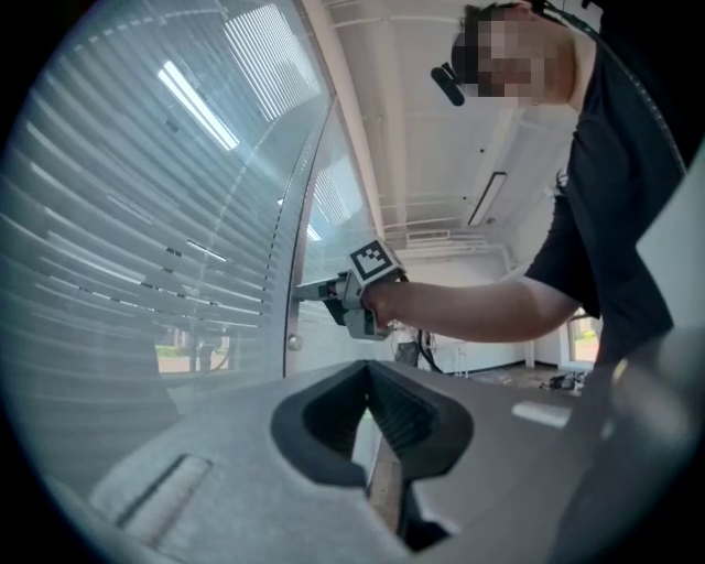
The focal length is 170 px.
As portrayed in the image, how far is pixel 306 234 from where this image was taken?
1.270 feet

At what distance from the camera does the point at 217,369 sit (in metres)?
0.167

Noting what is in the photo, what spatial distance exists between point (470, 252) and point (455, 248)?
0.477m

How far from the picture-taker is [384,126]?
1.615 m

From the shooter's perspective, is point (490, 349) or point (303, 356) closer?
point (303, 356)

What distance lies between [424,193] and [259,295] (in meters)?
3.052

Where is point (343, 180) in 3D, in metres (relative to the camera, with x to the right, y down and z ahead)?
(-0.066, -0.512, 0.775)

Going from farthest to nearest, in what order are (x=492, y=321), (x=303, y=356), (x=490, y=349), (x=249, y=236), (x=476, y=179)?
(x=490, y=349)
(x=476, y=179)
(x=303, y=356)
(x=249, y=236)
(x=492, y=321)

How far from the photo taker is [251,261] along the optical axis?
248mm

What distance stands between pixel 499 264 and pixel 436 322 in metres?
4.079

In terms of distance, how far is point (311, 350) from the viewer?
15.22 inches

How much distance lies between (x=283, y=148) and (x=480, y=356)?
3833 mm

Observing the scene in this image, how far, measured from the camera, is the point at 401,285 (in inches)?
10.15

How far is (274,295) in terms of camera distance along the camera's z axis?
0.955ft

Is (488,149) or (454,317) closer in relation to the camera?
(454,317)

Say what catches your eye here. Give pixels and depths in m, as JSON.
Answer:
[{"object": "post", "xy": [295, 314], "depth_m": 0.321}]

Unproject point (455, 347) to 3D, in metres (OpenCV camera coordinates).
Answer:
(1.872, 1.277, 2.736)

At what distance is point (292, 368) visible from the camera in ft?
0.944
